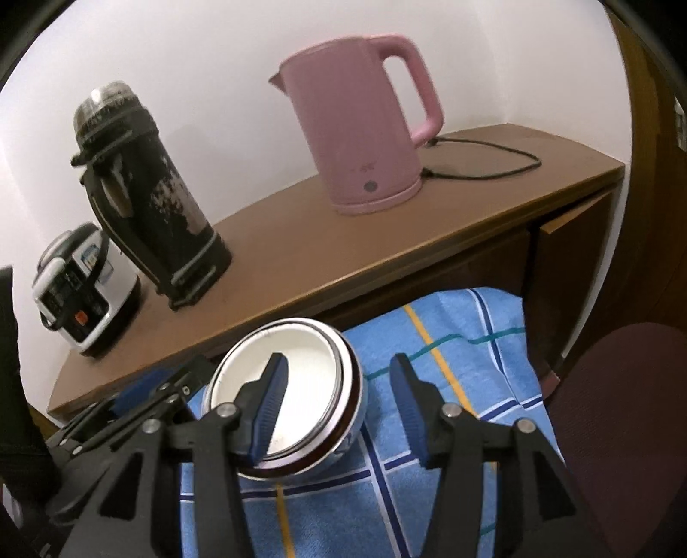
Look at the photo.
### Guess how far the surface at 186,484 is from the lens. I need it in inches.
7.0

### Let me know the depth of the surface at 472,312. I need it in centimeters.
23.7

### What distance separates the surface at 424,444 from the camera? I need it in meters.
0.065

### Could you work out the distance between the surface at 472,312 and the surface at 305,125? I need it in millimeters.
299

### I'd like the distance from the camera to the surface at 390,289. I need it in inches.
10.7

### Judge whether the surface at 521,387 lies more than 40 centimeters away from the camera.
No.

